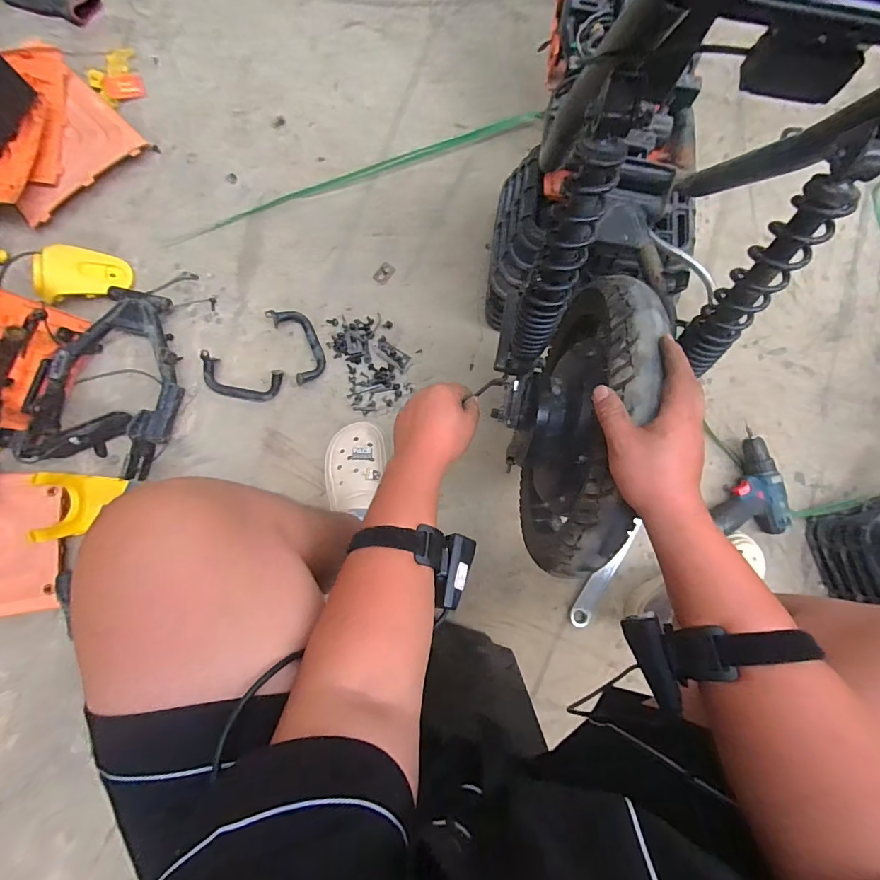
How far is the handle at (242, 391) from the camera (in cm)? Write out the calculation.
Endpoints: (202, 369), (280, 390)
Actual span ~ 15.0 cm
Span in the image = sqrt((280 - 202)**2 + (390 - 369)**2) = 81 px
Focal length ~ 440 px
Distance = focal length * actual span / span in the image = 440 * 15.0 / 81 = 81.5 cm
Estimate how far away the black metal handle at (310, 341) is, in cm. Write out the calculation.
Endpoints: (285, 310), (316, 379)
Actual span ~ 14.2 cm
Span in the image = sqrt((316 - 285)**2 + (379 - 310)**2) = 76 px
Distance = focal length * actual span / span in the image = 440 * 14.2 / 76 = 82.2 cm
